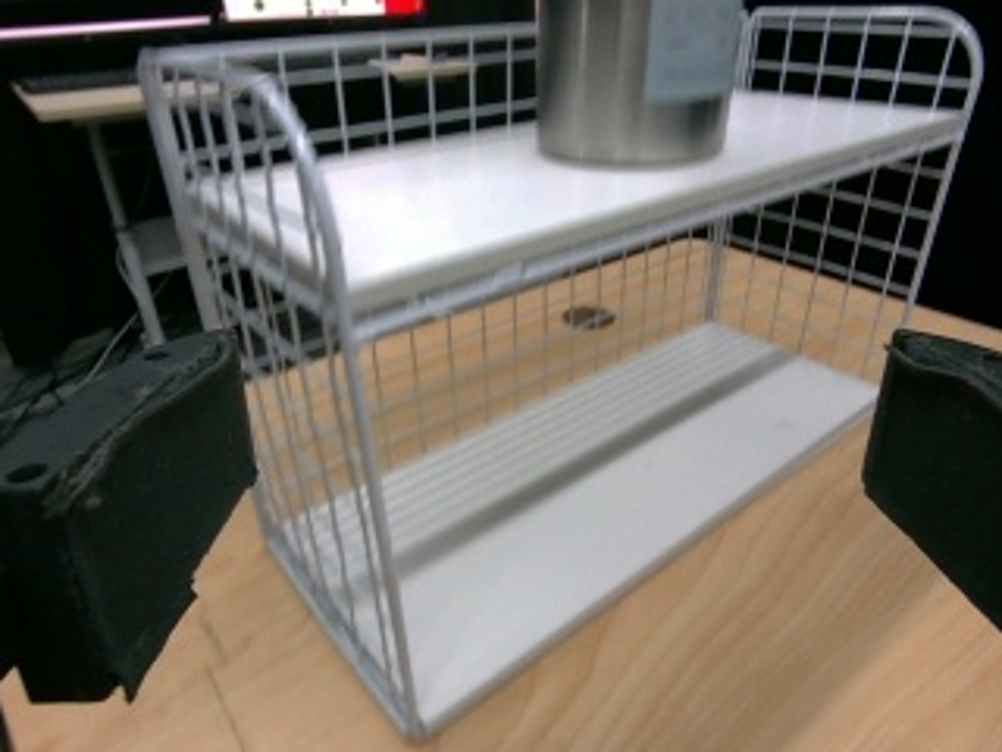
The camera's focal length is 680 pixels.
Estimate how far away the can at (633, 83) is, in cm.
28.6
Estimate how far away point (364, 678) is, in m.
0.300
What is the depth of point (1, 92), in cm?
163.9
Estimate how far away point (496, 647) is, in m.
0.301
